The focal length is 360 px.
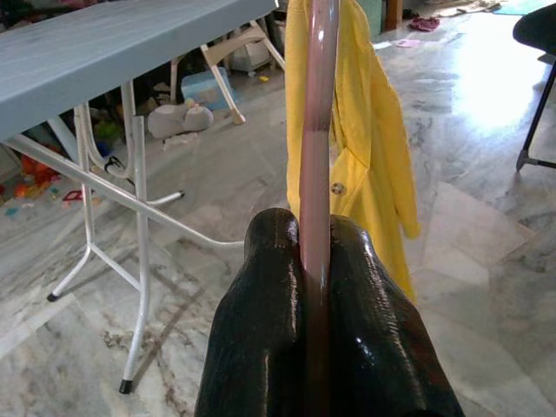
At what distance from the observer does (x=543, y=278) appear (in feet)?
3.12

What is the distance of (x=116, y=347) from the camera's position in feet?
3.38

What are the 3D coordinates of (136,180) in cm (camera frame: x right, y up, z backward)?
(-35.5, 7.1, -86.8)

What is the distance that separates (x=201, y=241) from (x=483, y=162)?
110.8cm

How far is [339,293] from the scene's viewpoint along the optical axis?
6.5 centimetres

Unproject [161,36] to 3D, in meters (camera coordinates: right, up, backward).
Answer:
(-0.197, 0.288, -0.580)

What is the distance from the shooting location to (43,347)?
1.08 m

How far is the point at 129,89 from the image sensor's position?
0.81 meters

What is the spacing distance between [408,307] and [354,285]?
10 mm

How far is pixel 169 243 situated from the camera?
4.346 feet

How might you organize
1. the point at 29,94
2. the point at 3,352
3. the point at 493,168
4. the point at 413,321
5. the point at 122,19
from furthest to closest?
the point at 493,168 > the point at 3,352 > the point at 122,19 > the point at 29,94 > the point at 413,321

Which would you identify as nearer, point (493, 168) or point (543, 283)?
point (543, 283)

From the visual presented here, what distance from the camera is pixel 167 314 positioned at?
1084mm

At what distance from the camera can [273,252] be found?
73 mm

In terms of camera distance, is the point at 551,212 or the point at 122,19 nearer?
the point at 122,19

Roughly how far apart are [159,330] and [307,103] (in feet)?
3.60

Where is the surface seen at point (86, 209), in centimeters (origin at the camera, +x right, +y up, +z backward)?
(-62.2, -0.3, -112.2)

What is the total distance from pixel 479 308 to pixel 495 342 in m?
0.09

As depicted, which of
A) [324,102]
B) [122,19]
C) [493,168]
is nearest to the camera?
[324,102]

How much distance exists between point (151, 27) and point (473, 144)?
1.32 metres

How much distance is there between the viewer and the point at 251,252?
0.08 meters

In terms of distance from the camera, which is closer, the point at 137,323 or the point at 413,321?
the point at 413,321
